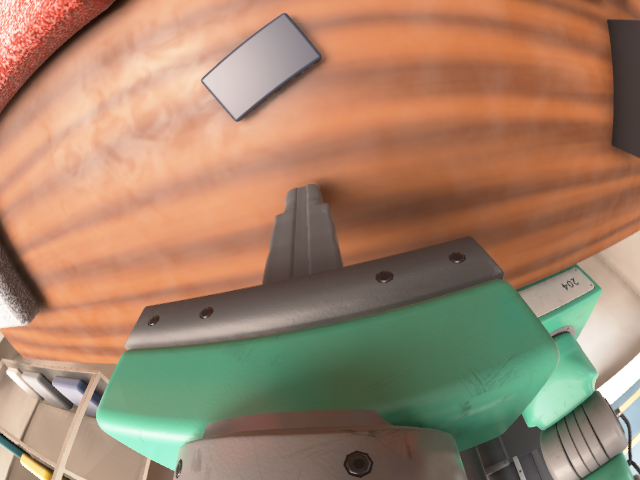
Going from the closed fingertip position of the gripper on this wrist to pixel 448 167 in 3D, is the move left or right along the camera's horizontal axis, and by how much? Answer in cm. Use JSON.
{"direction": "right", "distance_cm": 10.9}

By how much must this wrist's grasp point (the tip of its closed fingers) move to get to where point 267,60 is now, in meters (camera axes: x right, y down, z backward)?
(-0.023, -0.085, 0.041)

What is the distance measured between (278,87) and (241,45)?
3.7cm

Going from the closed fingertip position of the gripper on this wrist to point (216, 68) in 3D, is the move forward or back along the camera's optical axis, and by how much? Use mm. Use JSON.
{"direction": "back", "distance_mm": 41}

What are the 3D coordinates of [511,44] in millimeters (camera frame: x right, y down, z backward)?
(150, -154, -142)

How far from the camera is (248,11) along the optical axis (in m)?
0.132

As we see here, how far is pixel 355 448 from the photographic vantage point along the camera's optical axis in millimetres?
30

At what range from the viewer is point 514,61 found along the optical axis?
0.149 meters

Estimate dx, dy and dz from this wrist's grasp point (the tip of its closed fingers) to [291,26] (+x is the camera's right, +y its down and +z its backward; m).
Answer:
(-0.008, -0.105, 0.051)

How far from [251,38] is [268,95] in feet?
0.131

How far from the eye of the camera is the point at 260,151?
0.600 feet

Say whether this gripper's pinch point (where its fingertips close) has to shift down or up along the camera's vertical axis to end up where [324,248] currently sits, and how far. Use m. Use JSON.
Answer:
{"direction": "down", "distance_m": 0.028}

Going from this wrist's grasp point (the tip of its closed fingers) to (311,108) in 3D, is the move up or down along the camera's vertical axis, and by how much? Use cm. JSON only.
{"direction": "up", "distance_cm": 6.2}

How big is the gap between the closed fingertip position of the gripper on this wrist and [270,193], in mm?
33

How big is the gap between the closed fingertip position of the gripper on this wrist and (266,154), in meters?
0.045

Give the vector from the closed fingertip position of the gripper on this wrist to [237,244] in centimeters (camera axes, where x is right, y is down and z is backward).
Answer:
(-5.8, 2.9, -3.5)

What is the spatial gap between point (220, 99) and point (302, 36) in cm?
6.5

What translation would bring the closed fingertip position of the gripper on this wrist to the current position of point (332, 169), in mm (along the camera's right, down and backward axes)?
(18, -25, -9)

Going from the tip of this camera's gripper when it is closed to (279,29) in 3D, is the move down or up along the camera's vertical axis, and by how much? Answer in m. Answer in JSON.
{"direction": "up", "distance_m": 0.103}

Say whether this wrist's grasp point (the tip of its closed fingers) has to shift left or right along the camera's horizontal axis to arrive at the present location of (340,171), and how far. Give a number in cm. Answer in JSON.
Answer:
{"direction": "right", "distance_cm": 2.4}
